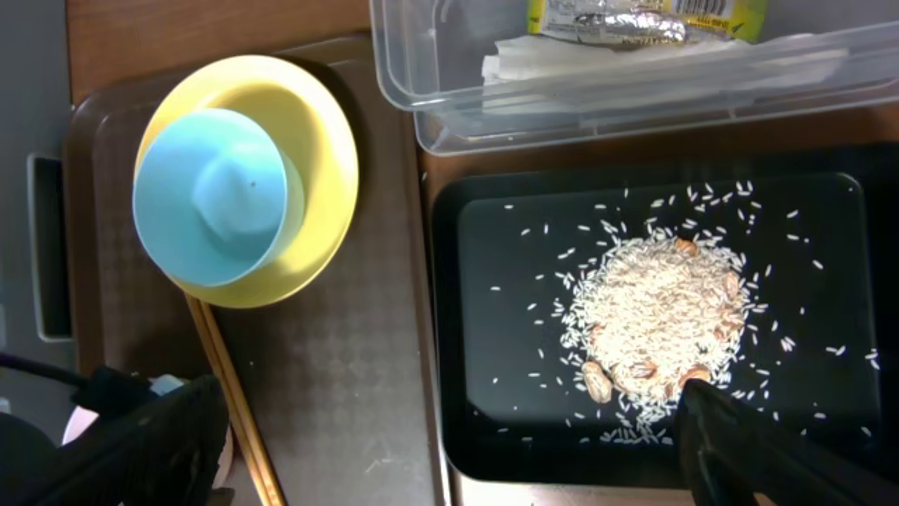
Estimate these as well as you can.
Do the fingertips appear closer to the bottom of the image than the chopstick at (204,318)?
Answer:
yes
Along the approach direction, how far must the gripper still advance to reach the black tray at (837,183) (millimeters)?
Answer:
approx. 195 millimeters
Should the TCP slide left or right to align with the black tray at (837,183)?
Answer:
right
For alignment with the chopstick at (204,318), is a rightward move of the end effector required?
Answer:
no
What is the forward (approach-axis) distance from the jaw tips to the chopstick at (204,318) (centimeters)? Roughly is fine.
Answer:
approx. 23 centimeters
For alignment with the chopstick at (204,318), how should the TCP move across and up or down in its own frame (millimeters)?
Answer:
191 millimeters left and 125 millimeters down
